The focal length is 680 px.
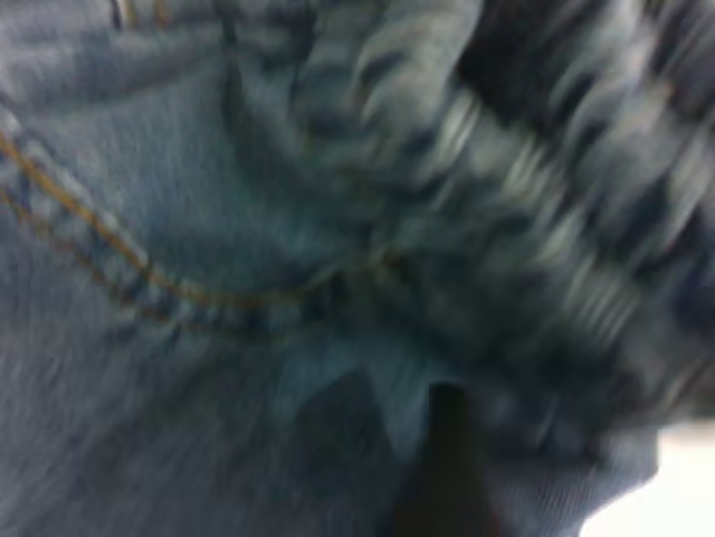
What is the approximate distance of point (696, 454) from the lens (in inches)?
4.41
